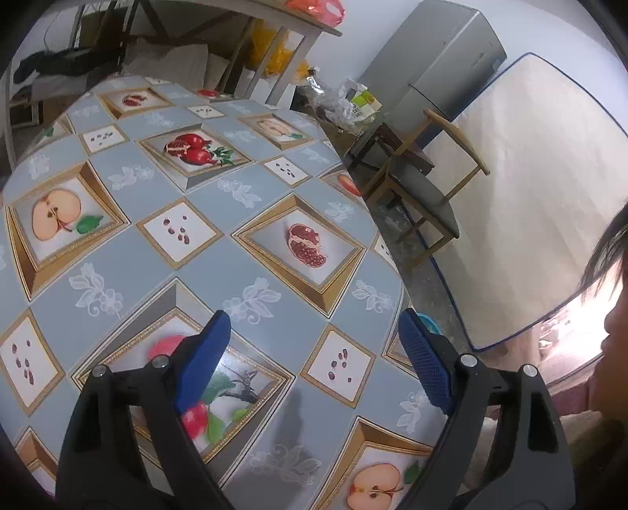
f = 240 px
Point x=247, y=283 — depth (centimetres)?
21.7 centimetres

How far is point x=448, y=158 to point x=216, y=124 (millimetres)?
1633 millimetres

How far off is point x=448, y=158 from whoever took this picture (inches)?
57.2 inches

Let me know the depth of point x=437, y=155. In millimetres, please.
1523 millimetres

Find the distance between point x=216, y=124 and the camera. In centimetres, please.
34.9 centimetres

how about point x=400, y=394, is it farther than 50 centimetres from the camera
no

